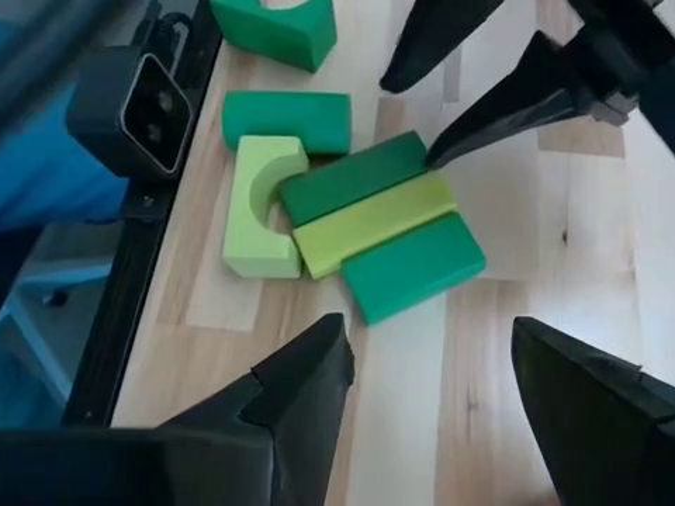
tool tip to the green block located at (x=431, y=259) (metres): 0.10
